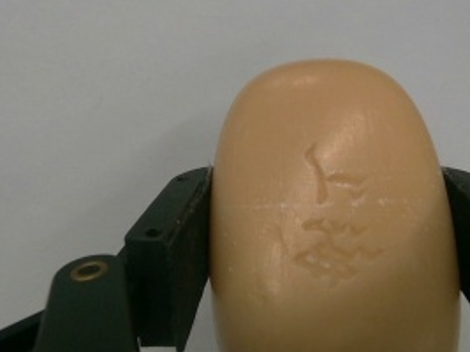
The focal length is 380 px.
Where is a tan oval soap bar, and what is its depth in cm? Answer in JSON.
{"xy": [335, 275], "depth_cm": 7.5}
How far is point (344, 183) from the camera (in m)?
0.081
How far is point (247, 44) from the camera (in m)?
0.189
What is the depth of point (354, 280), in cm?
7.5
